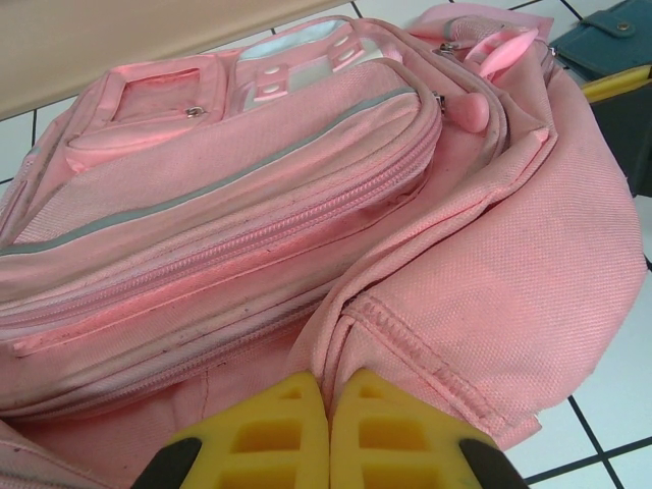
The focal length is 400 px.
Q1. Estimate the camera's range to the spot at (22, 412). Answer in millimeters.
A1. Roughly 178 mm.

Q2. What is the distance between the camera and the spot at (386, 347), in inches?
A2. Somewhere near 3.9 in.

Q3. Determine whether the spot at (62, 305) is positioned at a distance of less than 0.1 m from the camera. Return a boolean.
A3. False

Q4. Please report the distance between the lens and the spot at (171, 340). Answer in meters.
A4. Its depth is about 0.178 m.

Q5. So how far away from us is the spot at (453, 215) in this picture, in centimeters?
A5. Roughly 11.5 cm.

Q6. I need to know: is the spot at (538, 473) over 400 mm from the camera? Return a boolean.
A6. False

